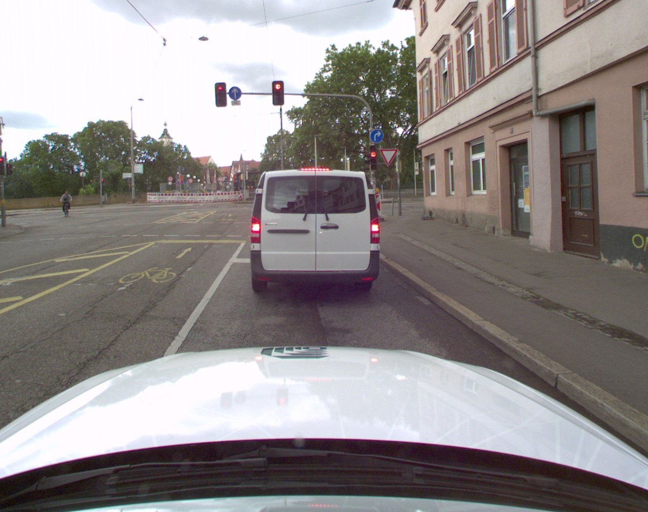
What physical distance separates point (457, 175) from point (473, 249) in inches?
224

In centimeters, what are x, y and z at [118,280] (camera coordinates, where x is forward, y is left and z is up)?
(691, 363, -41)

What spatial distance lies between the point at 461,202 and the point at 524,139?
464 cm

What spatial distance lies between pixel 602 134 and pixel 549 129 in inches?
61.9

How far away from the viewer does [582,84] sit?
26.4 feet

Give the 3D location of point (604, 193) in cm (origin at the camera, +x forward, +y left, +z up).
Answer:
(794, -517, 121)

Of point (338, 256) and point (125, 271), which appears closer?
point (338, 256)

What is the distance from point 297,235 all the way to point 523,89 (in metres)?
7.79

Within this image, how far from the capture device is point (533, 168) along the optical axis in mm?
9981

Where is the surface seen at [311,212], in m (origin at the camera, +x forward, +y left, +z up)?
(5.53, 0.19, 0.61)

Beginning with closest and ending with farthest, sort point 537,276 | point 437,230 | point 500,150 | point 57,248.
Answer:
point 537,276 < point 57,248 < point 500,150 < point 437,230

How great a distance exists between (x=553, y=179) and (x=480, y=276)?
148 inches

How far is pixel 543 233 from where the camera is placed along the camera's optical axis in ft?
32.1

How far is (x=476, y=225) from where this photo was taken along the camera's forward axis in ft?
44.5

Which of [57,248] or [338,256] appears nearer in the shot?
[338,256]

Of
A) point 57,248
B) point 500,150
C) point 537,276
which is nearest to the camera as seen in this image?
point 537,276

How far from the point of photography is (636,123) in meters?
7.10

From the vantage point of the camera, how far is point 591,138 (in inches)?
329

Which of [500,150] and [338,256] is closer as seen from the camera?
[338,256]

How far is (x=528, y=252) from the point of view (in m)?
9.43

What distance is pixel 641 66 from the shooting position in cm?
676

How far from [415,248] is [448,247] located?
0.82 meters

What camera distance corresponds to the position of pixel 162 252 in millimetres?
9918
